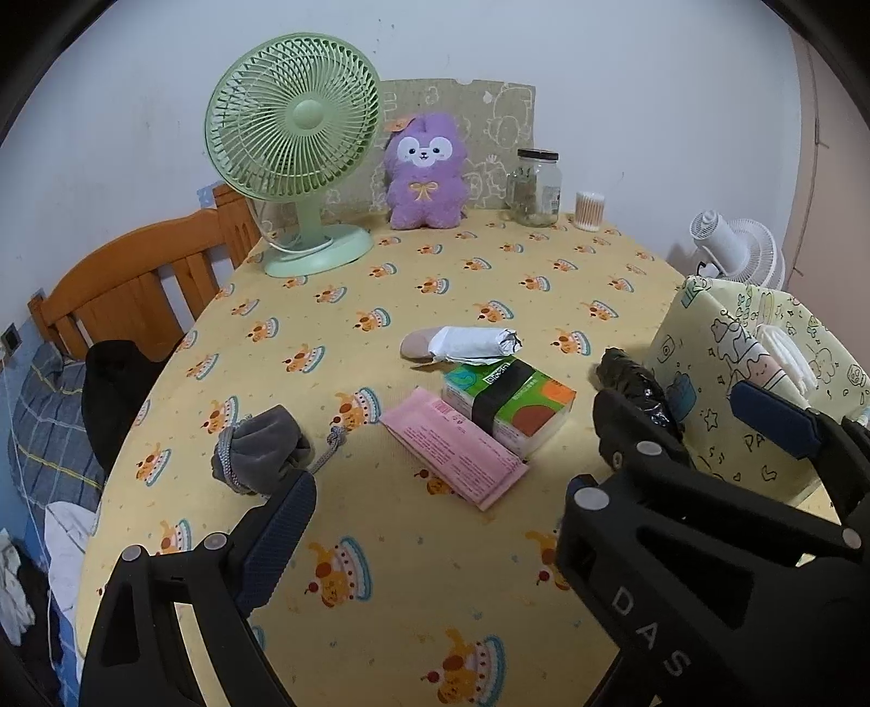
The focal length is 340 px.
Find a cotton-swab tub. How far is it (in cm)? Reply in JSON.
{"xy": [590, 210], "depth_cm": 51.0}
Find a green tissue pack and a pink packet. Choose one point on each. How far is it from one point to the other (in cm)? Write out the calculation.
Green tissue pack: pixel (509, 405), depth: about 19.7 cm
Pink packet: pixel (454, 454), depth: about 19.1 cm
Difference in the image plane: about 4.3 cm
Depth difference = 19.7 - 19.1 = 0.6 cm
Distance = sqrt(difference in the image plane^2 + depth difference^2) = sqrt(4.3^2 + 0.6^2) = 4.3 cm
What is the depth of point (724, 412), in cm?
14.5
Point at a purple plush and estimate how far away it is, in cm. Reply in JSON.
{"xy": [424, 174], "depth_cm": 46.3}
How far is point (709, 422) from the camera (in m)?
0.16
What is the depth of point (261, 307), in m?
0.35
